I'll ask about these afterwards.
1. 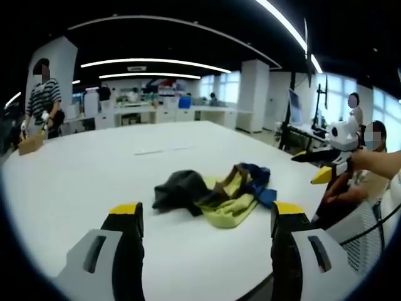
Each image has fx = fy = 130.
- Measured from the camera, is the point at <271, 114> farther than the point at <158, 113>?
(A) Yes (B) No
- A
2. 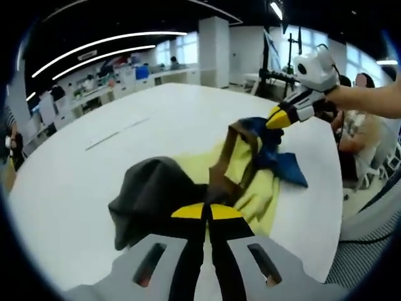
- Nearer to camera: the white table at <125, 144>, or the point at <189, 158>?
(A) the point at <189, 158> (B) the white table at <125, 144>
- A
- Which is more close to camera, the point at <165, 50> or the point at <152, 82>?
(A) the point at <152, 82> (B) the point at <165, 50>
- A
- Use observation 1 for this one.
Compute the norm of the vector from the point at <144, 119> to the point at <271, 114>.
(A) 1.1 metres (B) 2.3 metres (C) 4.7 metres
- C
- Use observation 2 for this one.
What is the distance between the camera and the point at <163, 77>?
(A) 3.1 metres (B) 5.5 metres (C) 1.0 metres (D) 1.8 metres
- A
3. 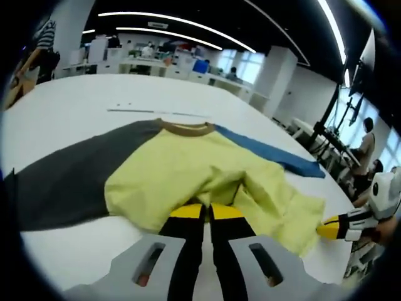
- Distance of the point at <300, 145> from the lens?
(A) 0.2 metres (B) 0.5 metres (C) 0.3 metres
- B
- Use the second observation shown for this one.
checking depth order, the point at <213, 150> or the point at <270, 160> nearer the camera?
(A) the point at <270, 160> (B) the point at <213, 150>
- A
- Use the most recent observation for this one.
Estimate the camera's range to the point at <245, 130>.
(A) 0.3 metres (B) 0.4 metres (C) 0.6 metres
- B
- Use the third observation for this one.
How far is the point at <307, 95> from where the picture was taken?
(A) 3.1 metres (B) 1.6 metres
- A
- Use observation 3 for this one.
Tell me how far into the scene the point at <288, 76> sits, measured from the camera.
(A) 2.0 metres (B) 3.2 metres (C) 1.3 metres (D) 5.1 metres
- B
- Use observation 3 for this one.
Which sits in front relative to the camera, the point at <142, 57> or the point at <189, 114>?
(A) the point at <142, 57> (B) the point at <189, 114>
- B
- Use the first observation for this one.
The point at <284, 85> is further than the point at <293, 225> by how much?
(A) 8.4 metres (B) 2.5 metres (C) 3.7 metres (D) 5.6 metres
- C
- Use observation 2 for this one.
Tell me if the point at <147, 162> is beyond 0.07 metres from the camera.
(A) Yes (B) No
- A
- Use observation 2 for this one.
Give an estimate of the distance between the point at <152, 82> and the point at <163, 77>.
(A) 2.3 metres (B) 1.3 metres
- B
